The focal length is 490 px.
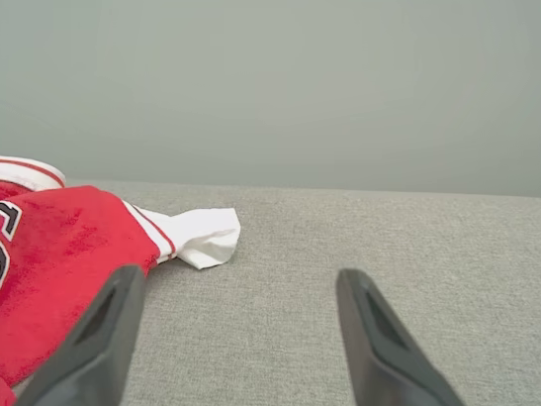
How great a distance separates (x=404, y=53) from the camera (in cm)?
58.6

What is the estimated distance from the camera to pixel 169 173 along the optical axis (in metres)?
0.69

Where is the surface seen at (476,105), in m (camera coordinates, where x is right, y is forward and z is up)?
(0.241, 0.604, 0.114)

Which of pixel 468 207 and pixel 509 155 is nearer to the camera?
pixel 468 207

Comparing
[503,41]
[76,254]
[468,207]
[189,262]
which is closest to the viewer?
[76,254]

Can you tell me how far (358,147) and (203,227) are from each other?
1.187 ft

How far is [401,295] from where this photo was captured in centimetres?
31.3

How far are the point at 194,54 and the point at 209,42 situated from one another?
0.03 metres

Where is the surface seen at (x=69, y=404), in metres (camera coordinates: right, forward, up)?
(-0.031, 0.070, -0.031)

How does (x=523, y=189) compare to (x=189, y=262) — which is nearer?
(x=189, y=262)

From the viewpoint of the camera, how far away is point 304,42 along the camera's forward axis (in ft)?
1.94

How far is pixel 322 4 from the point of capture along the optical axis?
568 mm

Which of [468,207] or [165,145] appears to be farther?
[165,145]

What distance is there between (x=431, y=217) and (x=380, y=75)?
0.789ft

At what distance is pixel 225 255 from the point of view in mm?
333

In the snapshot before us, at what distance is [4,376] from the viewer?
0.715 feet

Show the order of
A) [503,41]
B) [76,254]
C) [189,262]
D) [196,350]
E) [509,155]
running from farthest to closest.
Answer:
1. [509,155]
2. [503,41]
3. [189,262]
4. [76,254]
5. [196,350]

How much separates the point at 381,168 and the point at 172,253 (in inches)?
16.03

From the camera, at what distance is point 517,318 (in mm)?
302

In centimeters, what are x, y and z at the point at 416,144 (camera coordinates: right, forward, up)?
(18.2, 63.4, 7.3)

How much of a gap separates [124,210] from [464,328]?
0.22 meters

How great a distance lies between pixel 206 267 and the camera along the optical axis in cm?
32.8

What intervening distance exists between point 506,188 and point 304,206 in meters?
0.35
